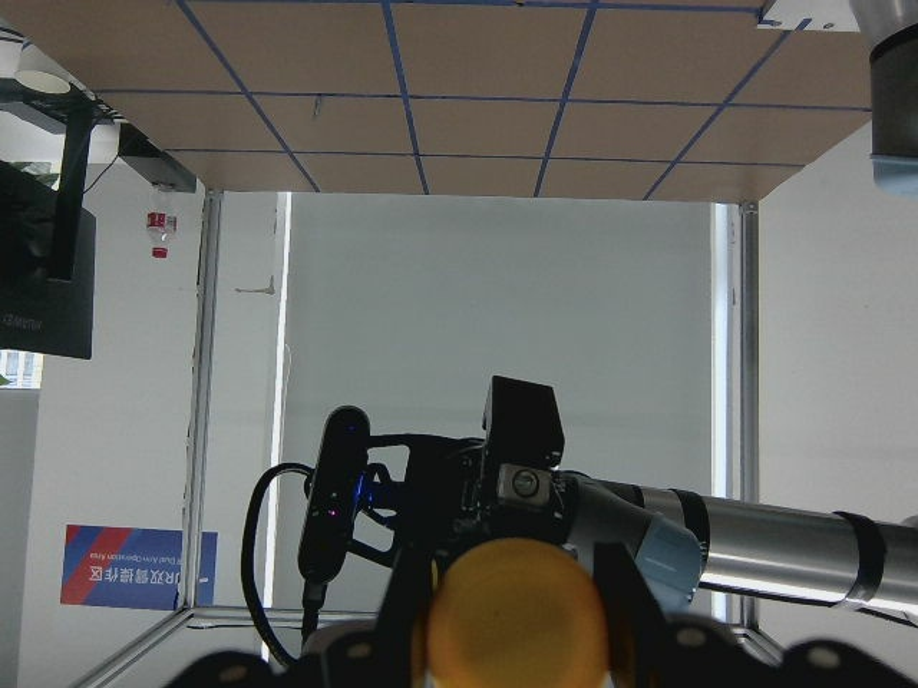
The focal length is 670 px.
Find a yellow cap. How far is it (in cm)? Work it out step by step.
Position in the image: (518, 619)
Endpoints: (429, 613), (603, 613)
Size in the image = 603 - 429 = 174 px
Actual size ≈ 3.6 cm
Depth = focal length * actual size / size in the image = 670 * 3.6 / 174 = 13.9 cm
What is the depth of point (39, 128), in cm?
128.2
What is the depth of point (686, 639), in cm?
11.0
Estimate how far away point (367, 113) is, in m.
1.060
